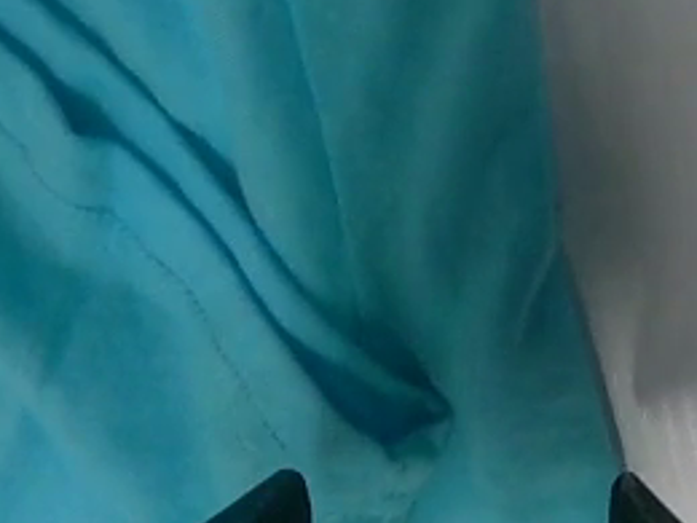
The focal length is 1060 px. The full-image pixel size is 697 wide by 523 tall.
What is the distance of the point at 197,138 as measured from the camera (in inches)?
6.50

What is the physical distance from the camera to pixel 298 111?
0.152 metres

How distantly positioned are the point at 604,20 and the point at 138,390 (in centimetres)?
9.8

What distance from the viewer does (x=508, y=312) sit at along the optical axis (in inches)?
6.03

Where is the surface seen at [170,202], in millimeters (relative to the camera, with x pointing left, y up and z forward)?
(27, 9, 170)

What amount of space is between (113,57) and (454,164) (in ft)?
0.180

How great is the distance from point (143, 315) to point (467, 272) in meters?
0.058

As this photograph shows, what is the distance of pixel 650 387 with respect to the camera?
6.06 inches

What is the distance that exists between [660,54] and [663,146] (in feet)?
0.040

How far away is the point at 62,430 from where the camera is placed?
0.606ft

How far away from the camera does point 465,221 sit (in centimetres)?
14.9

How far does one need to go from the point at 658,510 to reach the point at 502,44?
6.2cm

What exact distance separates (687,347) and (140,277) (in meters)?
0.088

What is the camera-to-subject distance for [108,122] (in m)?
0.171

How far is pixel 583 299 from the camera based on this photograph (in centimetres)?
15.3

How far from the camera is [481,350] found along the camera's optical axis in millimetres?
158

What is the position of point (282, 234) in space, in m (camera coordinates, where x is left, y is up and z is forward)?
(0.009, 0.004, 0.161)

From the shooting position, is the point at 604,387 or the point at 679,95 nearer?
the point at 679,95

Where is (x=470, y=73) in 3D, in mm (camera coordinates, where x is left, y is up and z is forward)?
(-16, 24, 140)
